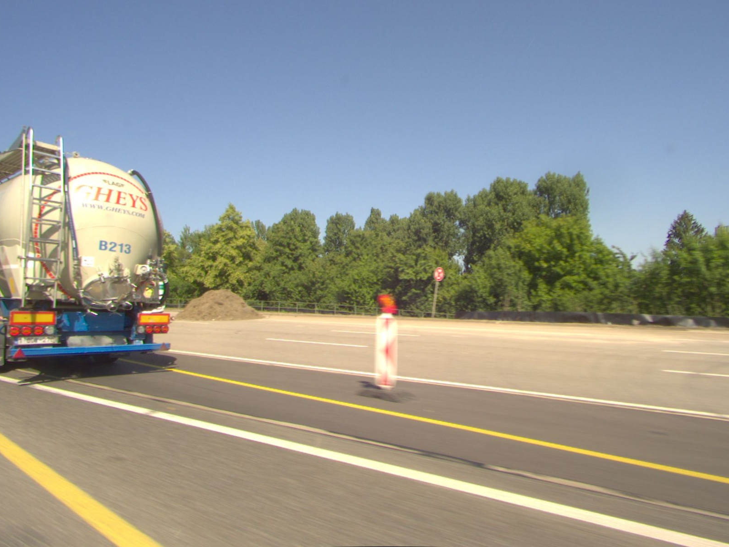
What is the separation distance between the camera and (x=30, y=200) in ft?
22.7

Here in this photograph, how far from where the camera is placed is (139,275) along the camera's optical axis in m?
7.28

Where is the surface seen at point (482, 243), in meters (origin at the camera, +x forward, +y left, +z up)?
(58.87, -15.70, 3.78)

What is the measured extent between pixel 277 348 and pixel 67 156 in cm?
764

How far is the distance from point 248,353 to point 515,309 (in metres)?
20.1

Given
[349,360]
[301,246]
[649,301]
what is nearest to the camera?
[349,360]

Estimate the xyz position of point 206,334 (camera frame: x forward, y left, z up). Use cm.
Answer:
(1748, 606, -228)

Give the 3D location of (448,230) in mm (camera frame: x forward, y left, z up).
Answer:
(66086, -12510, 6157)

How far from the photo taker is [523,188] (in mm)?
61855

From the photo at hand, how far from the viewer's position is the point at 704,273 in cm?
2201

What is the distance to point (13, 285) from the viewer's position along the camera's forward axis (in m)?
8.34

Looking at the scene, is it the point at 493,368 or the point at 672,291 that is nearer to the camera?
the point at 493,368

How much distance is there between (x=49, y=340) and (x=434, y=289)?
30.9m

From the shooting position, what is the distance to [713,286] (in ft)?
72.4

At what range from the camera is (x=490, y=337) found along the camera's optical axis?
53.7ft

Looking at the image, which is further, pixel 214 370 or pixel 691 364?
pixel 691 364

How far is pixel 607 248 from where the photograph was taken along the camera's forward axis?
2980 cm

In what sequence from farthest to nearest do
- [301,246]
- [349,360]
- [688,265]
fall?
[301,246] > [688,265] > [349,360]

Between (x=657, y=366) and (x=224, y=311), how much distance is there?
72.1 feet

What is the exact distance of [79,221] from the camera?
669cm

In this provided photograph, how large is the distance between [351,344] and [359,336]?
2.37 m

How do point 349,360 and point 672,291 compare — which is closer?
point 349,360

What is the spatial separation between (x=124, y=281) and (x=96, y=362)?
404 centimetres
